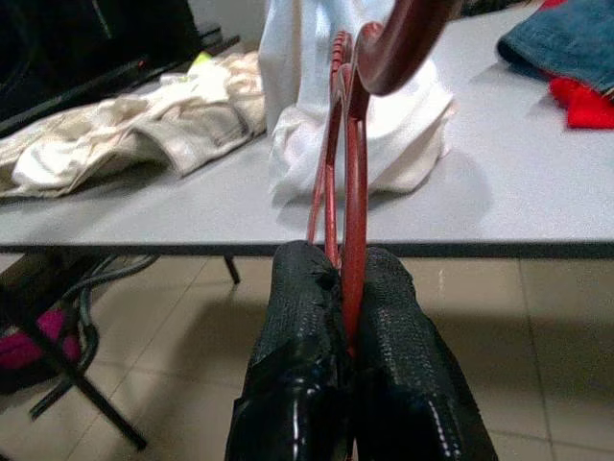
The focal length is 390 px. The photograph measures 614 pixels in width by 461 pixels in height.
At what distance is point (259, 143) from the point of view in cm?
44.7

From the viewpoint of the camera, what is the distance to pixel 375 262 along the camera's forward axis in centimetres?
7.7

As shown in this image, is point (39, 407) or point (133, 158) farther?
point (39, 407)

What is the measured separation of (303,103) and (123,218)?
210mm

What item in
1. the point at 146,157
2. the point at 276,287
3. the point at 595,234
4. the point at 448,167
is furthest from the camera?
the point at 146,157

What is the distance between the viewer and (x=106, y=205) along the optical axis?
1.353ft

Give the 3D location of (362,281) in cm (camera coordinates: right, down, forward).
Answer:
(1.1, 1.0, 7.1)

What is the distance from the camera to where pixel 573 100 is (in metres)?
0.324

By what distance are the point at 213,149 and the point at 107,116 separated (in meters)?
0.151

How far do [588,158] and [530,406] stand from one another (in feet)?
2.445

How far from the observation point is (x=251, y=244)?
0.276 m

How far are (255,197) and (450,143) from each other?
172 millimetres

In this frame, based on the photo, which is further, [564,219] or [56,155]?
[56,155]

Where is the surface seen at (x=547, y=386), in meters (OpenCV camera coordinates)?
(0.527, 0.342, 0.827)

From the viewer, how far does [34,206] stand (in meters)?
0.471

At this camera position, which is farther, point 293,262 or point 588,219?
point 588,219

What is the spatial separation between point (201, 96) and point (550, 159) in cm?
38.3

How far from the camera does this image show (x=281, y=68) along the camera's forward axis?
1.090 ft

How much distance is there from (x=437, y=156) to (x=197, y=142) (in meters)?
0.267

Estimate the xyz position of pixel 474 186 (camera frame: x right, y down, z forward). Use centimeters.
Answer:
(11.8, -2.9, 26.7)

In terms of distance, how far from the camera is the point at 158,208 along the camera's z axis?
1.221 feet

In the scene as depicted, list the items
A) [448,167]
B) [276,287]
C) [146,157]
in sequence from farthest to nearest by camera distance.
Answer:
1. [146,157]
2. [448,167]
3. [276,287]

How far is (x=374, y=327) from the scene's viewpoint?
0.205 feet
